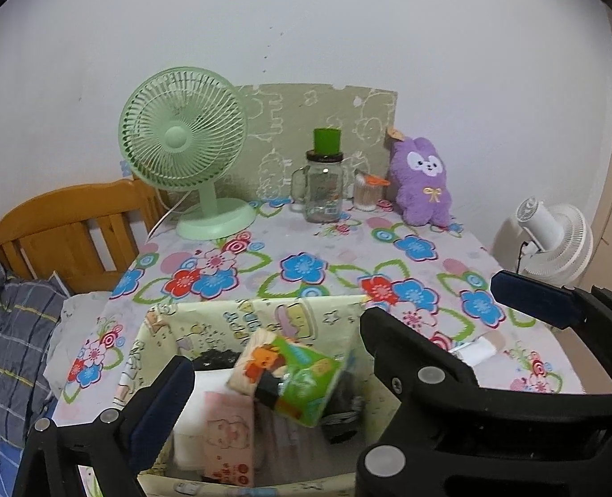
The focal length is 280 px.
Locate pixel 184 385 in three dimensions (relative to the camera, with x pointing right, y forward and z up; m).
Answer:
(-0.049, 0.093, -0.054)

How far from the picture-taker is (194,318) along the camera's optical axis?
0.215m

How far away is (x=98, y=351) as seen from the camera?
0.868ft

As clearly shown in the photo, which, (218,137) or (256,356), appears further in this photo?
(218,137)

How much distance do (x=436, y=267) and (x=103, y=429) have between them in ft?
1.538

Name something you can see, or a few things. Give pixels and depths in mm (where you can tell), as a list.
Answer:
- plaid pillow (6, 326)
- pale yellow fabric bin (255, 313): 218 mm
- green tissue pack (295, 378): 170 mm
- purple plush bunny (422, 179): 537 mm
- green lid (327, 142): 479 mm
- green desk fan (186, 148): 367 mm

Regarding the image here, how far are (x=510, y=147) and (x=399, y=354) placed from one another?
2.800ft

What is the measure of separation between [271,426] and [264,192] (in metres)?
0.552

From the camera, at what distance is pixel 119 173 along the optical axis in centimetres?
56.8

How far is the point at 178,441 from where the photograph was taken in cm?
15.8

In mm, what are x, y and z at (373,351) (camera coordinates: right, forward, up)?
(26, 96, -38)

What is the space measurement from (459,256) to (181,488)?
522 millimetres

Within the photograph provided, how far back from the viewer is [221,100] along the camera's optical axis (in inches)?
13.80

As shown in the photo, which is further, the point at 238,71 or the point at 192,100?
the point at 238,71

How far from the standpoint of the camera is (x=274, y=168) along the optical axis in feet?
2.054

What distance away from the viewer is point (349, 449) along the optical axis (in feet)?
0.574

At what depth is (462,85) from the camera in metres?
0.523

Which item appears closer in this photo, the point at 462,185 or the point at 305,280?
the point at 305,280
